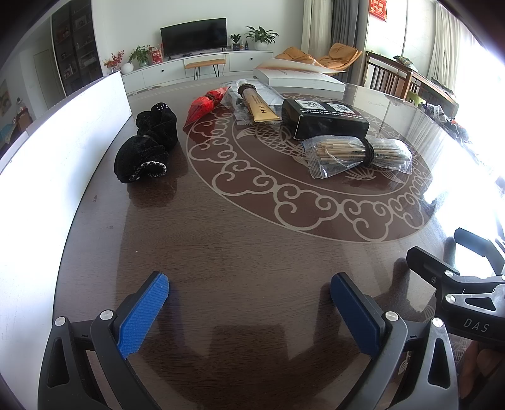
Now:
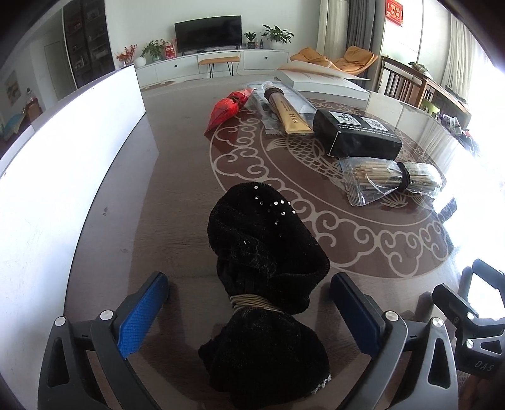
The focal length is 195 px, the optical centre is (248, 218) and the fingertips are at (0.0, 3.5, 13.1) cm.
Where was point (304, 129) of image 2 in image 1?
[272, 117]
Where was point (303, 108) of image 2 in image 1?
[274, 100]
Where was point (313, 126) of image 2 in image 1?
[282, 115]
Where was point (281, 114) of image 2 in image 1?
[251, 106]
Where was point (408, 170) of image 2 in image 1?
[372, 145]
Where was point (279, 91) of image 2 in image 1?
[251, 87]
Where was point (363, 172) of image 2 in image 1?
[324, 148]
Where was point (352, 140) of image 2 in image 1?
[318, 124]
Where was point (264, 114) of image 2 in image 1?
[236, 108]
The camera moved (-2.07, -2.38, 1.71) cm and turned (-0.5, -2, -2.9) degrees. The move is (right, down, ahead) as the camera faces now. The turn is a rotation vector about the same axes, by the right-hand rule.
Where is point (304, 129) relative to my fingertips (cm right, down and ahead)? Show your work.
Same point in image 1: (272, 117)
Lens distortion: too large to triangulate
Estimated depth ≈ 20.0 cm
Right of the camera ≈ 6.5 cm
Down from the camera ≈ -10.3 cm
From the fingertips = (right, down, depth) − fingertips = (6.5, -10.3, 20.0) − (0.0, 3.5, 13.1) = (6.5, -13.8, 6.9) cm
Between the fingers? no
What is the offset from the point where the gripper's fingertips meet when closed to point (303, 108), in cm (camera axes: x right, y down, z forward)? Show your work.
Same point in image 1: (274, 100)
Lens distortion: too large to triangulate
Estimated depth ≈ 24.3 cm
Right of the camera ≈ 8.1 cm
Down from the camera ≈ -16.2 cm
From the fingertips = (right, down, depth) − fingertips = (8.1, -16.2, 24.3) − (0.0, 3.5, 13.1) = (8.1, -19.7, 11.2) cm
Between the fingers? no
